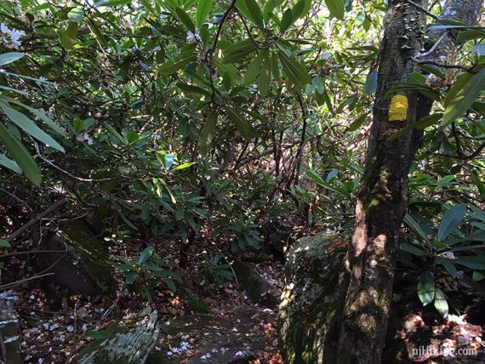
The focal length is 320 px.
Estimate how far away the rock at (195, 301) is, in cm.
272.5
